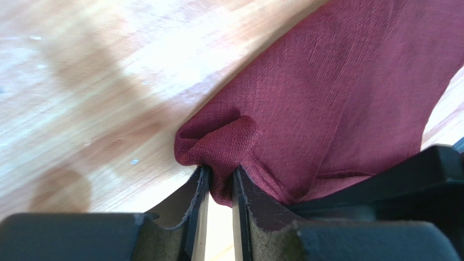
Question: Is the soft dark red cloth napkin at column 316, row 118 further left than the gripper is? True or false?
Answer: false

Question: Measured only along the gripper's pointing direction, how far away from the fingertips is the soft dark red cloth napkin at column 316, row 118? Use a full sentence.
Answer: The approach depth from the fingertips to the soft dark red cloth napkin at column 316, row 118 is about 0.045 metres.

